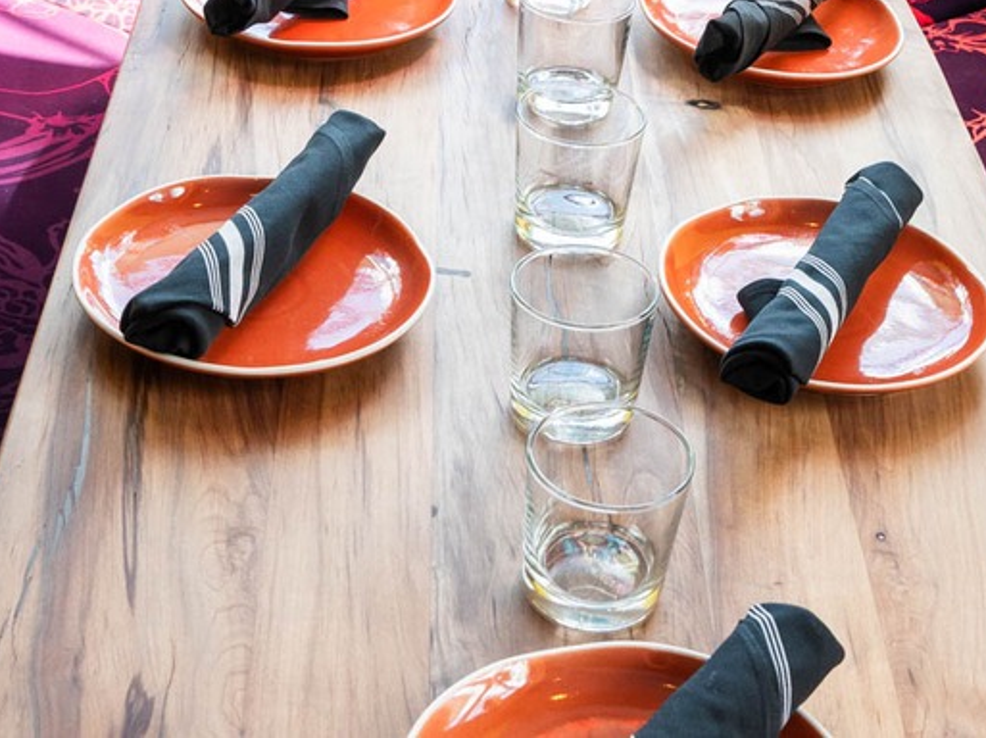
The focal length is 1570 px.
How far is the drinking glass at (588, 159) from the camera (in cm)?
121.4
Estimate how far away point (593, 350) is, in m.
1.030
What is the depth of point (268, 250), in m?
1.091
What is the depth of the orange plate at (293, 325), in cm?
114.7
